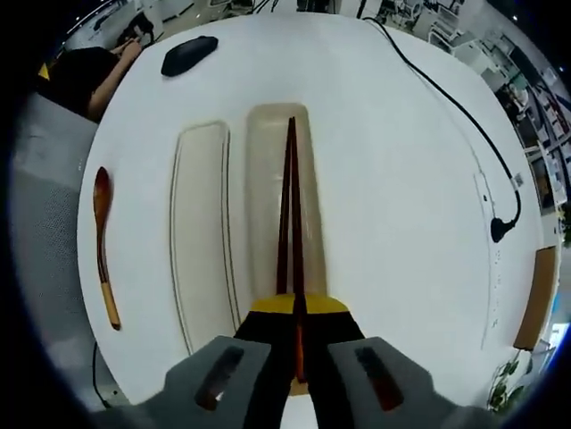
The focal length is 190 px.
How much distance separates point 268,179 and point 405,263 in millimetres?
141

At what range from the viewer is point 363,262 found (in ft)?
0.47

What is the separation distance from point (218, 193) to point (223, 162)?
29 mm

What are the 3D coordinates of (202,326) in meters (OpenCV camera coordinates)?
(-0.077, 0.098, 0.118)

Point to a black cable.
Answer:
(453,100)

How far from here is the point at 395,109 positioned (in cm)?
18.6

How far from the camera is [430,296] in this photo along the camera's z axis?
0.451 feet

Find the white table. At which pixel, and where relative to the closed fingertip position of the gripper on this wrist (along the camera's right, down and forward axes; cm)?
[393, 222], offset (7.5, -4.2, 2.4)

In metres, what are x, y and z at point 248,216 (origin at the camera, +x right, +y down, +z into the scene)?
(-0.037, 0.007, 0.142)

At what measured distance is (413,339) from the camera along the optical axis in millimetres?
126

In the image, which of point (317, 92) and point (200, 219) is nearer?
point (200, 219)

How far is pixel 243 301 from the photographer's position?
12.6 centimetres

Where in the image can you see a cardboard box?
(535, 295)

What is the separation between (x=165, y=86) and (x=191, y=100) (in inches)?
3.08

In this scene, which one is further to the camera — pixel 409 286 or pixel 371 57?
pixel 371 57

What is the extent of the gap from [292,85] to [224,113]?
0.08 meters

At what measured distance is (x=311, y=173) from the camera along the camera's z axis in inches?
6.13

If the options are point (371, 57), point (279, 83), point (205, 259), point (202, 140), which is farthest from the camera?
point (371, 57)

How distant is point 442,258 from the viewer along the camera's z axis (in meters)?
0.15

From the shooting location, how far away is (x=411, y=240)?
149 mm

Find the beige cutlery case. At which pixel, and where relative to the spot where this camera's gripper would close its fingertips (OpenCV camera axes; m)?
(263, 179), offset (-0.038, -0.078, 0.022)

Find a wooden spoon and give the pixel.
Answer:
(103, 192)
